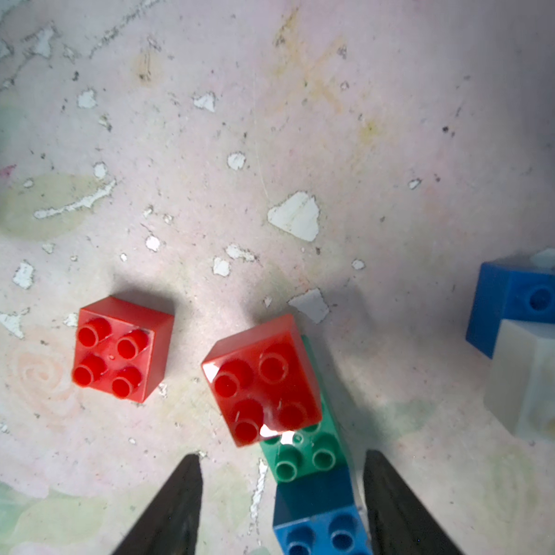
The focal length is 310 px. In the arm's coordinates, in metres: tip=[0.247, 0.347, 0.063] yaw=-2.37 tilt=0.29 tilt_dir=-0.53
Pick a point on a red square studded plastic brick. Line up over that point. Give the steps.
Red square studded plastic brick: pixel (124, 334)
Spot straight below the gripper: (278, 434)
Gap right in the image ≈ -0.065 m
Gap up in the image ≈ 0.025 m
Image right, in the arm's axes = (cos(yaw), sin(yaw)) = (cos(-2.37), sin(-2.37)) = (-0.717, -0.697)
Image up, in the arm's axes = (-sin(yaw), cos(yaw)) = (0.697, -0.717)
Move = gap right · image right + gap up · image up = -0.065 · (-0.717, -0.697) + 0.025 · (0.697, -0.717) = (0.064, 0.027) m
Target = tip + move = (0.247, 0.347) + (0.064, 0.027) = (0.311, 0.374) m
Length of the move = √(0.064² + 0.027²) = 0.069 m
Lined up already (within 0.02 m)? 0.069 ≥ 0.02, so no
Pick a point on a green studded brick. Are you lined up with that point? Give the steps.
Green studded brick: pixel (309, 452)
Spot straight below the gripper: (278, 434)
Gap right in the image ≈ 0.012 m
Gap up in the image ≈ -0.018 m
Image right, in the arm's axes = (cos(yaw), sin(yaw)) = (cos(-2.37), sin(-2.37)) = (-0.717, -0.697)
Image up, in the arm's axes = (-sin(yaw), cos(yaw)) = (0.697, -0.717)
Move = gap right · image right + gap up · image up = 0.012 · (-0.717, -0.697) + (-0.018) · (0.697, -0.717) = (-0.021, 0.005) m
Target = tip + move = (0.247, 0.347) + (-0.021, 0.005) = (0.226, 0.352) m
Length of the move = √((-0.021)² + 0.005²) = 0.022 m
Lined up (within 0.02 m)? 0.022 ≥ 0.02, so no
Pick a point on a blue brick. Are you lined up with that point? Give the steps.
Blue brick: pixel (527, 293)
Spot straight below the gripper: (278, 434)
Gap right in the image ≈ 0.083 m
Gap up in the image ≈ 0.046 m
Image right, in the arm's axes = (cos(yaw), sin(yaw)) = (cos(-2.37), sin(-2.37)) = (-0.717, -0.697)
Image up, in the arm's axes = (-sin(yaw), cos(yaw)) = (0.697, -0.717)
Move = gap right · image right + gap up · image up = 0.083 · (-0.717, -0.697) + 0.046 · (0.697, -0.717) = (-0.027, -0.091) m
Target = tip + move = (0.247, 0.347) + (-0.027, -0.091) = (0.220, 0.256) m
Length of the move = √((-0.027)² + (-0.091)²) = 0.095 m
Lined up (within 0.02 m)? 0.095 ≥ 0.02, so no
